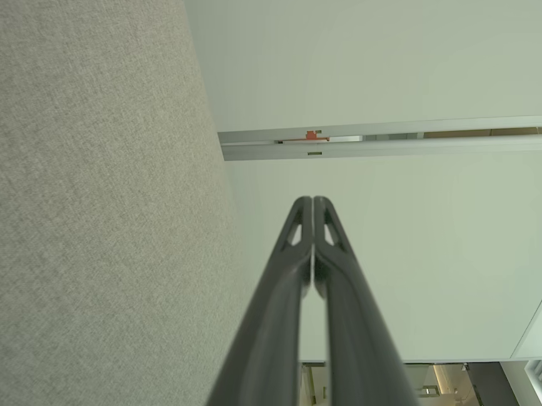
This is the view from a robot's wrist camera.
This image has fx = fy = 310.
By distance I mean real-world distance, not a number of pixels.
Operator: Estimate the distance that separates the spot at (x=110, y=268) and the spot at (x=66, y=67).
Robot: 5.0 inches
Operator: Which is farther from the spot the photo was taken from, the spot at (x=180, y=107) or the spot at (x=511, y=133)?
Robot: the spot at (x=511, y=133)
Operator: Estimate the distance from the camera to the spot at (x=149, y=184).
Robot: 10.2 inches
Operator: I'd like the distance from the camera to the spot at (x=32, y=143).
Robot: 6.4 inches
